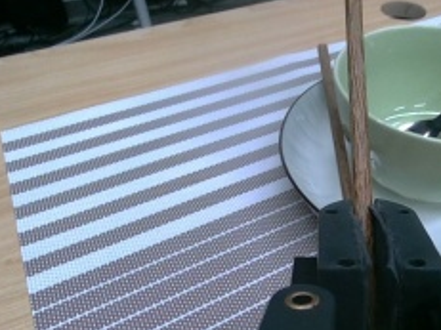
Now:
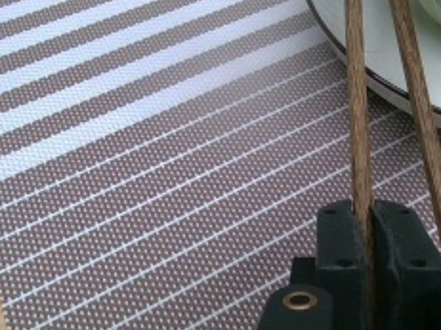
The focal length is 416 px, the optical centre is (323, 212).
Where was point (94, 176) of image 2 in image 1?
[119, 285]
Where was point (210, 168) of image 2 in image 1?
[207, 281]
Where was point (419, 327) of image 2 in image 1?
on the gripper
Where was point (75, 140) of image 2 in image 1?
[106, 257]
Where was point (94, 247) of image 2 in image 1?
out of view
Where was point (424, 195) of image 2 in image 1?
hidden
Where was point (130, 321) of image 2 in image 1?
out of view
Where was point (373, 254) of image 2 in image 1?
on the gripper
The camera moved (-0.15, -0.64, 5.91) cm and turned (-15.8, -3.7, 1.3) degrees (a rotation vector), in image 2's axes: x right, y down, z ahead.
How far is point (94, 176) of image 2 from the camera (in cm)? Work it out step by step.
Same point in image 1: (119, 285)
Lens distortion: small
With the camera's turn undone = (119, 285) rotated by (15.8, 3.7, -1.3) degrees = (154, 173)
Parallax in x = 154 - 94 = 60 px
Pixels from centre = 154 - 323 = -169 px
Depth = (focal length · move right - pixels from centre · move ahead) / parallax = (416 · (-0.15) - (-169) · 5.91) / 60 = (-62.4 - (-998.79)) / 60 = 936.39 / 60 = 15.6 cm
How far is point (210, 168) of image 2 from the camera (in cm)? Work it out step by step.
Same point in image 1: (207, 281)
Lens distortion: small
With the camera's turn undone = (207, 281) rotated by (15.8, 3.7, -1.3) degrees = (237, 168)
Parallax in x = 237 - 210 = 27 px
Pixels from centre = 237 - 323 = -86 px
Depth = (focal length · move right - pixels from centre · move ahead) / parallax = (416 · (-0.15) - (-86) · 5.91) / 27 = (-62.4 - (-508.26)) / 27 = 445.86 / 27 = 16.5 cm
